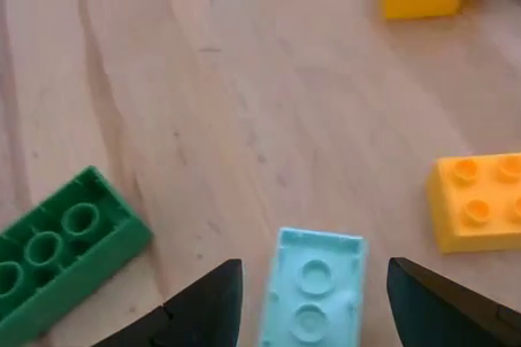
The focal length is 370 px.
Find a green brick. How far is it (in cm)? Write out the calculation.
Position in the image: (27, 277)
Edge pixels: (15, 223), (76, 305)
Span in the image = √((76 − 15)² + (305 − 223)²) = 102 px
Real span ≈ 3.8 cm
Distance = focal length × real span / span in the image = 370 × 3.8 / 102 = 13.8 cm
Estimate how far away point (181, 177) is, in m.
0.17
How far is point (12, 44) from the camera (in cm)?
20.9
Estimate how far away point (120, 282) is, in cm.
14.8
